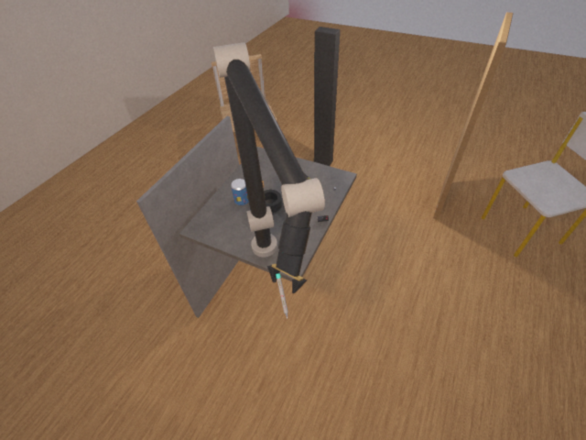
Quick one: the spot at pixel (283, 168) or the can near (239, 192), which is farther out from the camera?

the can near (239, 192)

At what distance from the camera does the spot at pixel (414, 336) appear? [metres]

about 2.21 m

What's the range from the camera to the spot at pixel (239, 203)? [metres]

about 1.70 m

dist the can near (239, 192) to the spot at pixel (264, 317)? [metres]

about 1.03 m

